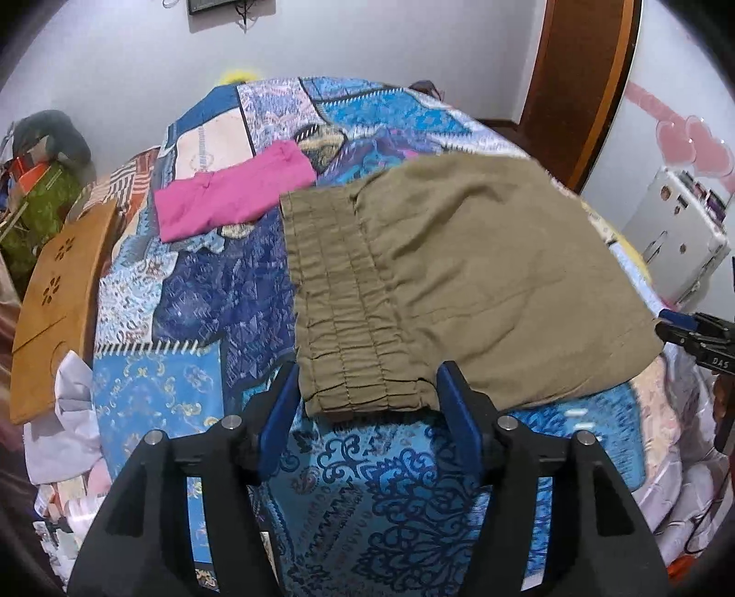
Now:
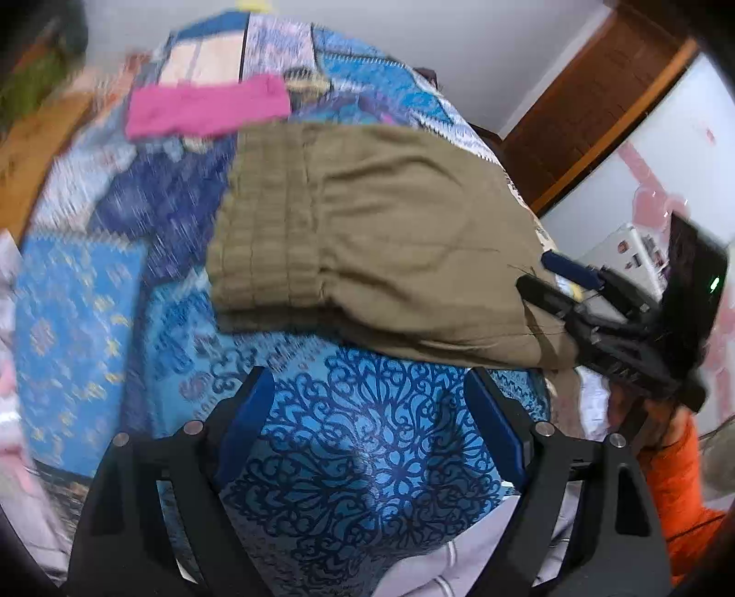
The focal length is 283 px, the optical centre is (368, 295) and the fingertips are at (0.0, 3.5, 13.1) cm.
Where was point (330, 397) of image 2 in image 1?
[436, 464]
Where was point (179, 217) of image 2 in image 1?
[243, 314]
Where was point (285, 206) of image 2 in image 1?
[359, 298]
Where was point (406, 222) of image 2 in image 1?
[480, 275]
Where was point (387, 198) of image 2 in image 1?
[456, 249]
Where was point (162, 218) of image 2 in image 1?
[226, 317]
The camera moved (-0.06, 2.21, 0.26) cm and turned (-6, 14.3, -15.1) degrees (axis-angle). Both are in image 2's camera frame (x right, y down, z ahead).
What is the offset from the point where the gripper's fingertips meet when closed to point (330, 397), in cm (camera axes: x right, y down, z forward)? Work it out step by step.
In image 1: (436, 464)
Lens distortion: too large to triangulate
Estimated depth ~ 11.2 cm
Right of the camera ~ -1.6 cm
Down from the camera ~ 4.2 cm
From the fingertips = (right, down, depth) - fingertips = (-1.6, 4.2, 11.2) - (0.0, 3.5, 13.1) = (-1.6, 0.7, -1.9) cm
Between the fingers? yes
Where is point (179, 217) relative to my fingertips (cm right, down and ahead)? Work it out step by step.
In image 1: (243, 314)
Lens distortion: too large to triangulate
Estimated depth ~ 18.0 cm
Right of the camera ~ -15.0 cm
Down from the camera ~ -6.2 cm
From the fingertips = (right, down, depth) - fingertips = (-15.0, -6.2, 18.0) - (0.0, 3.5, 13.1) = (-15.0, -9.7, 4.9) cm
Between the fingers? no
